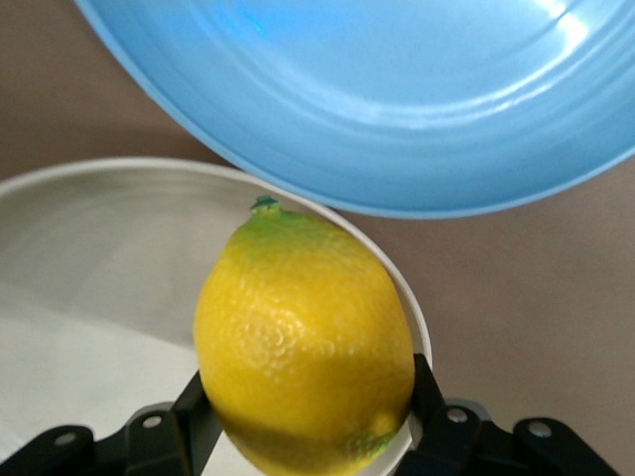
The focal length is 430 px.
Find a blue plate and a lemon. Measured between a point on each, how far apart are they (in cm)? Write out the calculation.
Blue plate: at (415, 81), depth ~ 13.0 cm
Lemon: at (304, 339), depth ~ 10.9 cm
Gap in the image plane ~ 7.9 cm
Depth gap = 13.0 - 10.9 = 2.1 cm
Distance = sqrt(gap in the image plane**2 + depth gap**2) = sqrt(7.9**2 + 2.1**2) = 8.2 cm
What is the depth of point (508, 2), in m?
0.122
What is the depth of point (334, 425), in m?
0.112
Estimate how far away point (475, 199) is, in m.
0.128
